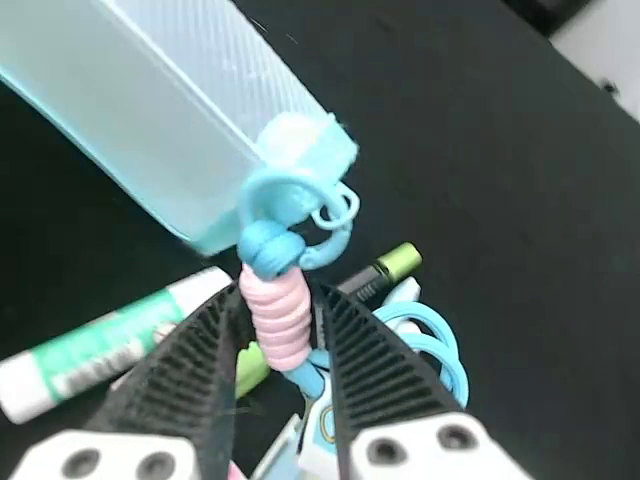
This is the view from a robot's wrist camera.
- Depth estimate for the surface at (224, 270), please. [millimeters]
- The depth is 199 mm.
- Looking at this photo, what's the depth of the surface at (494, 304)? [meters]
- Maybe 0.246 m.
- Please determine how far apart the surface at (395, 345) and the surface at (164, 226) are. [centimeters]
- That's roughly 12.9 cm.
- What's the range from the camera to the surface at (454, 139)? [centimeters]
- It's about 28.6 cm away.
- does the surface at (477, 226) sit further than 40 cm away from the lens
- no
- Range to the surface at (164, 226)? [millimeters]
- 197 mm or so.
